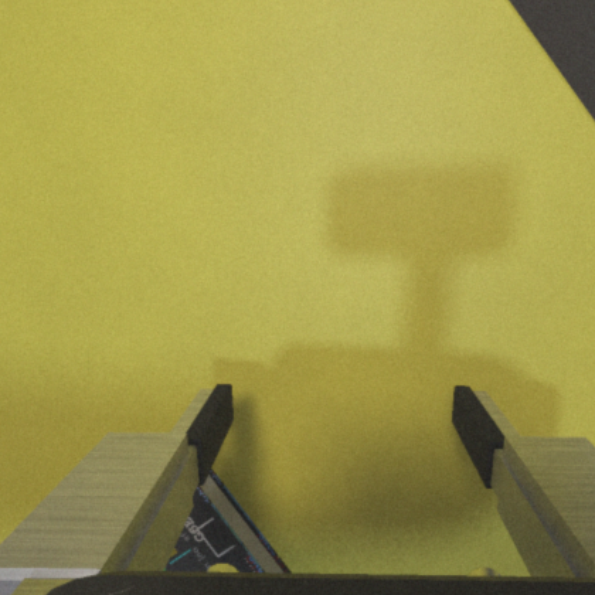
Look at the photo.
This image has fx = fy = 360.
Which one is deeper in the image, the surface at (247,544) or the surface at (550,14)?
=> the surface at (550,14)
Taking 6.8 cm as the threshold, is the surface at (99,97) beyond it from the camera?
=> yep
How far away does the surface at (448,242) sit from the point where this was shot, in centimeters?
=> roughly 11.3 cm
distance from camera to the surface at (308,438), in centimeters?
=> roughly 13.8 cm
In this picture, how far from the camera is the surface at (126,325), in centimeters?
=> roughly 15.1 cm
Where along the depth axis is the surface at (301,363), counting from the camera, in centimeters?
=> roughly 13.4 cm
